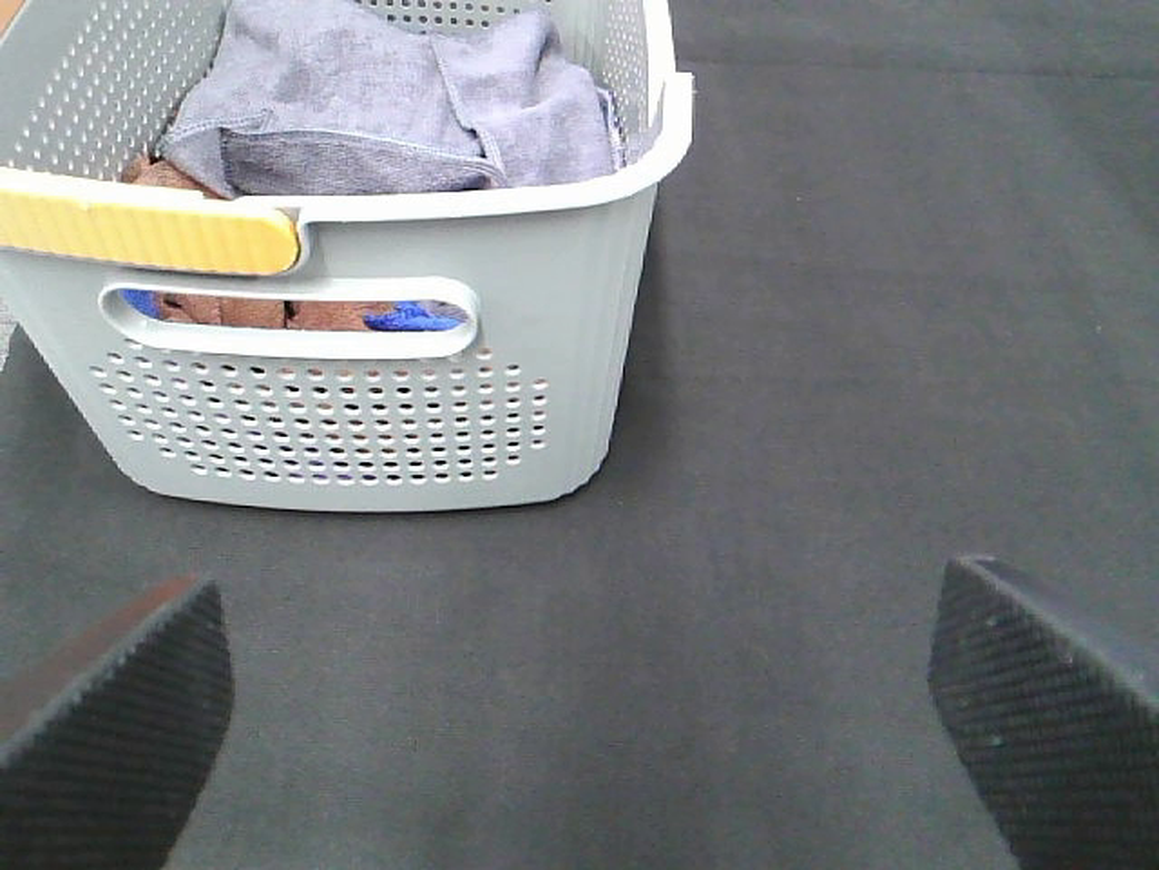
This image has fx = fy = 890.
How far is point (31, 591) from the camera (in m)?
0.39
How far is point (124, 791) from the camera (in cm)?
9.5
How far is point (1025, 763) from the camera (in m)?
0.10
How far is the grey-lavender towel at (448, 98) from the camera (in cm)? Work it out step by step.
Actual size ≈ 23.2 cm
Edge pixels: (185, 98), (605, 98)
Size in pixels = 605 - 185 = 420 px
Distance = focal length × actual size / size in pixels = 890 × 23.2 / 420 = 49.2 cm
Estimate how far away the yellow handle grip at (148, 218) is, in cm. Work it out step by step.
Actual size ≈ 2.5 cm
Edge pixels: (143, 268), (152, 187)
Size in pixels = √((152 - 143)² + (268 - 187)²) = 81 px
Distance = focal length × actual size / size in pixels = 890 × 2.5 / 81 = 27.5 cm
